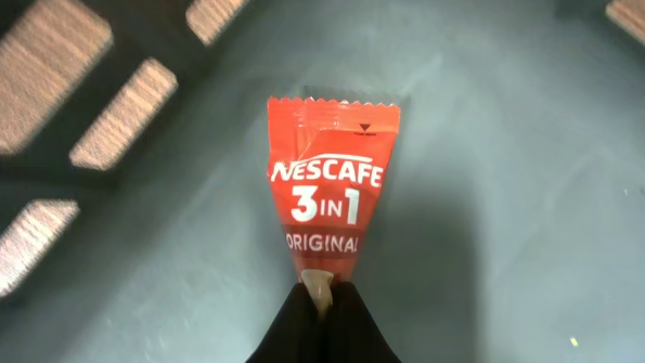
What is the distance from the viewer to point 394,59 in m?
0.099

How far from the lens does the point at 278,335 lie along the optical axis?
0.066 metres

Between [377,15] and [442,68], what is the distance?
0.024m

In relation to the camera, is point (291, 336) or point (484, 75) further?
point (484, 75)

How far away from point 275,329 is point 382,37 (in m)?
0.081

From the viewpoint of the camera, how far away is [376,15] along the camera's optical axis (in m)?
0.100

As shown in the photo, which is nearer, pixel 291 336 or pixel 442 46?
pixel 291 336

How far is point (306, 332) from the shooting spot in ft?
0.231

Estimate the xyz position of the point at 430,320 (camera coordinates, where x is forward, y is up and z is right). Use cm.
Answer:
(9.8, -3.9, 3.0)

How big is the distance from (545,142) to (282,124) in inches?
2.88

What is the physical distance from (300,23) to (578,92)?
8.0 cm

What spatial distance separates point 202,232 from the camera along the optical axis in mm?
101

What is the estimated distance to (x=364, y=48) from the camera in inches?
3.93

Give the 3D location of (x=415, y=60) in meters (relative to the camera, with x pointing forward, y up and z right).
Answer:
(0.098, 0.034, 0.026)

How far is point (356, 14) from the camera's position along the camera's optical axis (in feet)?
0.330

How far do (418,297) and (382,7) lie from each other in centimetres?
8.3

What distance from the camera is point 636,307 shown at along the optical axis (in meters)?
0.098

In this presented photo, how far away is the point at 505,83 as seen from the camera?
0.096 m

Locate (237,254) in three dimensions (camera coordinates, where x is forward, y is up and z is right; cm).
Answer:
(10.0, -2.1, -2.4)

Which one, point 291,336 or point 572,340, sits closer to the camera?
point 291,336
